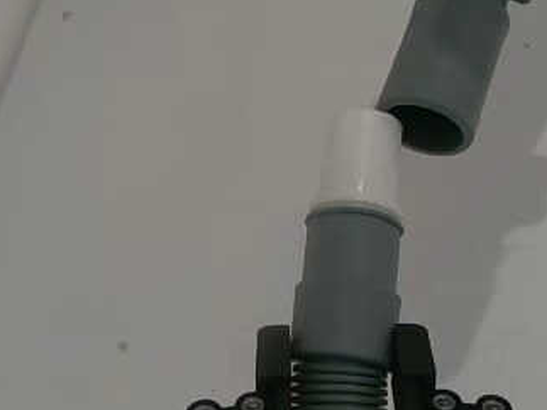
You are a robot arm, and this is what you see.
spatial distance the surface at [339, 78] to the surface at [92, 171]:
159 mm.
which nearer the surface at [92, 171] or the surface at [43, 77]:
The surface at [92, 171].
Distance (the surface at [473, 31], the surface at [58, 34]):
405 mm.
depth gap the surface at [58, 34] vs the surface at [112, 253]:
138 mm.
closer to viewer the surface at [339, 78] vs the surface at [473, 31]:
The surface at [473, 31].
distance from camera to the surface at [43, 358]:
348 mm.
